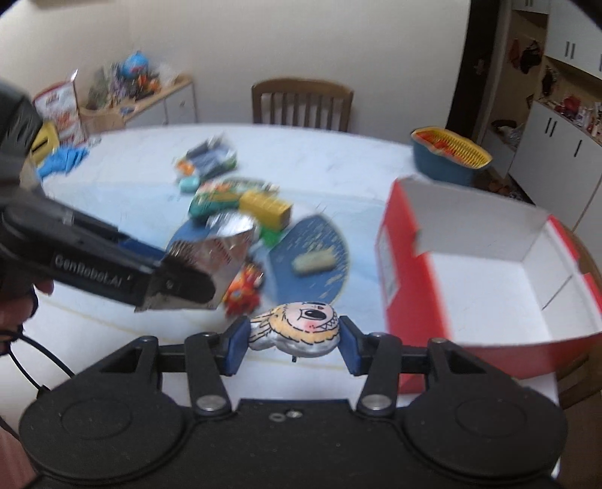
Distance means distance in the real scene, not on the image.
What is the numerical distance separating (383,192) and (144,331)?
43.3 cm

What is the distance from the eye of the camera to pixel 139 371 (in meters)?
0.065

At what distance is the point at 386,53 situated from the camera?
979 millimetres

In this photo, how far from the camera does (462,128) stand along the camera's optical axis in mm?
2501

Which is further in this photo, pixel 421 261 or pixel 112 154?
pixel 112 154

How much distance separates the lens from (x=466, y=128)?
248.6 centimetres

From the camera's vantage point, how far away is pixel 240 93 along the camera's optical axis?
1.190 meters

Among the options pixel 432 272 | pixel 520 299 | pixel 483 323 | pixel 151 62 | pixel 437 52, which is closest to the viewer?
pixel 432 272

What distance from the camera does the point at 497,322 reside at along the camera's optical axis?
287mm

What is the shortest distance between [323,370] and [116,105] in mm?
1265

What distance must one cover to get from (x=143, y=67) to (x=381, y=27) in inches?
43.83

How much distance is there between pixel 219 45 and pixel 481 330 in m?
1.427

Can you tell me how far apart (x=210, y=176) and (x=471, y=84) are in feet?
10.235

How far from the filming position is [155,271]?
0.405 ft

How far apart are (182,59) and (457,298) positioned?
1474mm

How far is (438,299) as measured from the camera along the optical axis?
18.2cm

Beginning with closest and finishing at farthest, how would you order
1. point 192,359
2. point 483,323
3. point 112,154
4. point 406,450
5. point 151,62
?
point 406,450
point 192,359
point 483,323
point 112,154
point 151,62

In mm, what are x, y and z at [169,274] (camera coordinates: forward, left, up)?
(138, 66, -10)

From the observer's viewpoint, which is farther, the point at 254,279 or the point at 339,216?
the point at 339,216

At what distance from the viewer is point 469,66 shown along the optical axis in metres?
1.986

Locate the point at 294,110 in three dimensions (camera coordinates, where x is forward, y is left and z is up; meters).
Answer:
(1.193, 0.000, 0.686)

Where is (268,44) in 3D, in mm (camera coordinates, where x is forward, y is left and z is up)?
(1005, 119, 966)

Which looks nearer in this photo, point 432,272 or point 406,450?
point 406,450
